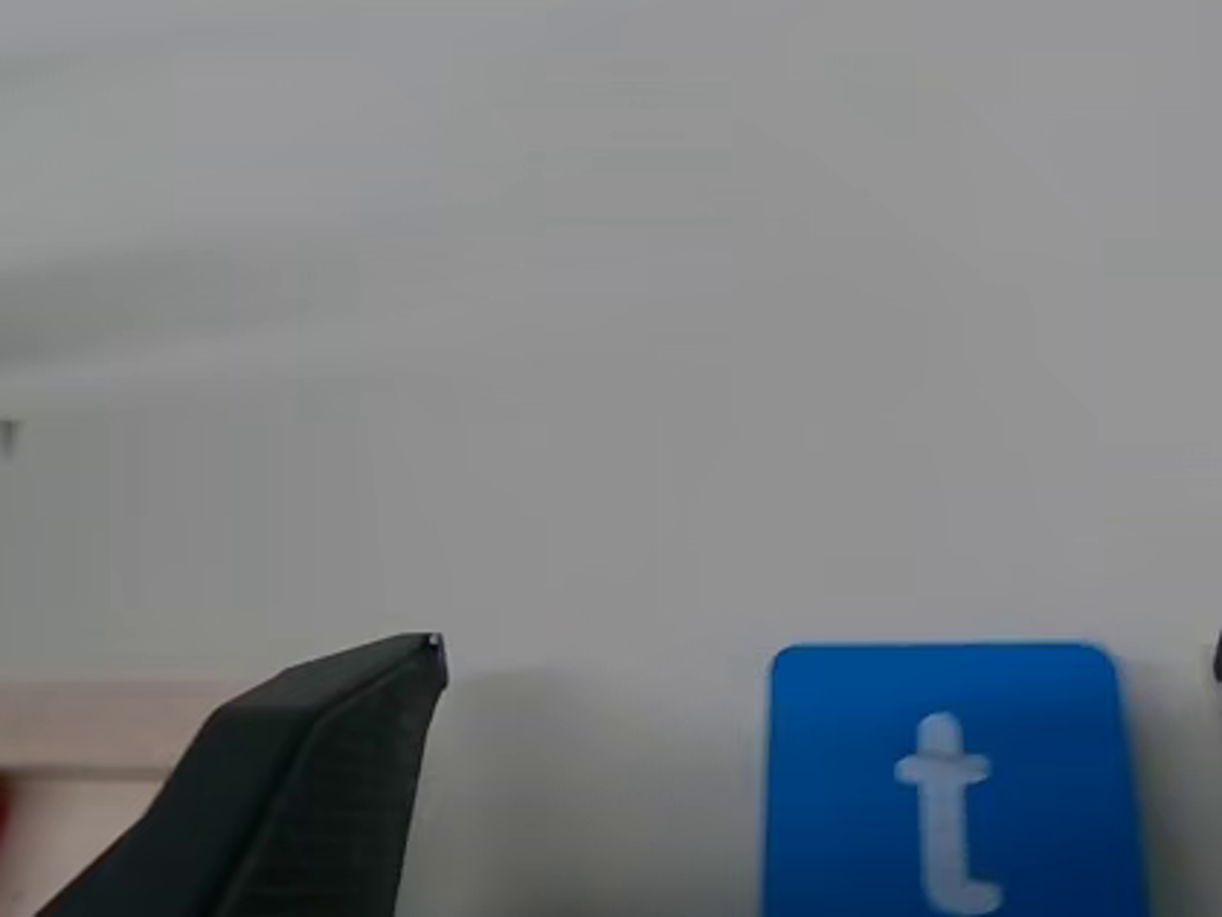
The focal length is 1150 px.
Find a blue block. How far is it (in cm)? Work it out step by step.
Location: (953, 860)
Opposite edges: (767, 829), (1136, 829)
Apparent size = 1136 - 767 = 369 px
Actual size ≈ 3.0 cm
Distance = focal length × actual size / apparent size = 1150 × 3.0 / 369 = 9.3 cm
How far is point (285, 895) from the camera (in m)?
0.067
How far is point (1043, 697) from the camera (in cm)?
9.8
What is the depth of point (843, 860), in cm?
9.4
